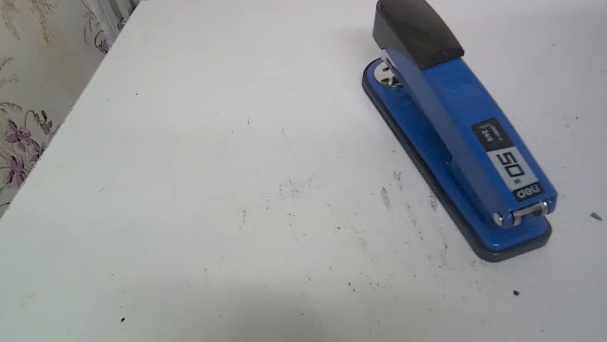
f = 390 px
How wide is the blue stapler where the fingers would close on it? Roughly is fine.

0.05 m.

What size is the blue stapler along its longest edge? Roughly is fine.

0.15 m.

